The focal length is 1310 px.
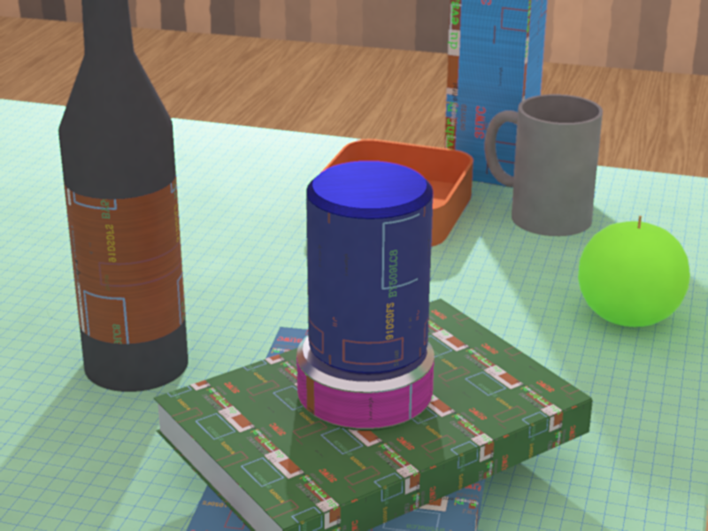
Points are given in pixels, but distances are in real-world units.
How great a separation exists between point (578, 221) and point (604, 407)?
0.893 ft

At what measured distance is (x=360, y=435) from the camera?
0.787 meters

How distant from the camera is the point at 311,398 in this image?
2.607ft

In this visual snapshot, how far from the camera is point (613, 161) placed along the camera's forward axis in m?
2.851

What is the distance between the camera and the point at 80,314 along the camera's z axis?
0.917 meters

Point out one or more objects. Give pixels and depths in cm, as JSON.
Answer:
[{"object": "mug", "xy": [550, 163], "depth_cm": 111.5}]

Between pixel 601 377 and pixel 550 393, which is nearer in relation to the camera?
pixel 550 393

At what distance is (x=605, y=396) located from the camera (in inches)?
36.38

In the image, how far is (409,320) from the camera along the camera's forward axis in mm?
769

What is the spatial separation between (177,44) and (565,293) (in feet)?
8.691

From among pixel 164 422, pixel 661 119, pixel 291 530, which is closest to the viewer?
pixel 291 530

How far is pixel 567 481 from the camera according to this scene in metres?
0.836

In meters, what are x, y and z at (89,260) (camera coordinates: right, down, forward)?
(-0.178, -0.003, 0.883)

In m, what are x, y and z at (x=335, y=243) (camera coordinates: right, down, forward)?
(-0.010, -0.012, 0.742)

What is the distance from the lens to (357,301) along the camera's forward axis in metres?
0.754

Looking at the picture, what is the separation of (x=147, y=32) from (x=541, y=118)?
263.7 cm

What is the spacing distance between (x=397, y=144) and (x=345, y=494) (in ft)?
1.836

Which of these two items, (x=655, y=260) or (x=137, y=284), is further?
(x=655, y=260)
